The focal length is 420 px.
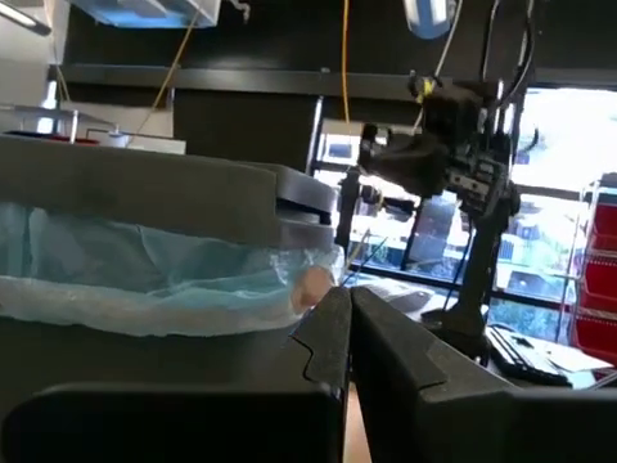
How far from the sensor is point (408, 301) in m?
1.312

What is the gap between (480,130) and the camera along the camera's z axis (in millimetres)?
466

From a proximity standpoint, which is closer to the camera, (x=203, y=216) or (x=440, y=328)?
(x=203, y=216)

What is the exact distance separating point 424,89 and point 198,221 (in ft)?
1.225

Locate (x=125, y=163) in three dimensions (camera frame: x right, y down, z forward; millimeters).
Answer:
(-83, -30, 188)

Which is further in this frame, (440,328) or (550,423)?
(440,328)

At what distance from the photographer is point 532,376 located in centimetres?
98.9

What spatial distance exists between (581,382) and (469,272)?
557 mm

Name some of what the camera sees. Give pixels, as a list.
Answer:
- light blue liner [129,263]

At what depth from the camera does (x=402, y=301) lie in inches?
50.99

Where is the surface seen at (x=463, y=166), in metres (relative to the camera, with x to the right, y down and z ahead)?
(0.164, -0.068, 0.438)

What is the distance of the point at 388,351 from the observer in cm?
7.0

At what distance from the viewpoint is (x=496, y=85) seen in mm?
488

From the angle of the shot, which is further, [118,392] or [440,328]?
[440,328]

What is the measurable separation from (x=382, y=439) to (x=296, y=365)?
0.024m

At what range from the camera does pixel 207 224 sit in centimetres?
18.9

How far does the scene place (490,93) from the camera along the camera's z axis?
483 millimetres
